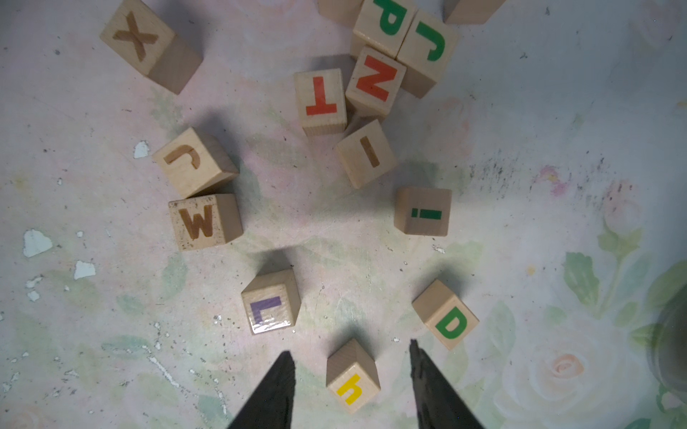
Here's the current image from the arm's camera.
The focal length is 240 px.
Q: If the light-wood letter block at (270, 297)'s image x-coordinate (increasing rightward) were mistakenly reported using the small light-wood letter cube at (423, 204)'s, would the value be too large or too small?
A: too large
Q: After rotating the picture half a turn, is the light-wood letter block at (270, 297) on the right or left of the small light-wood letter cube at (423, 204)?
A: right
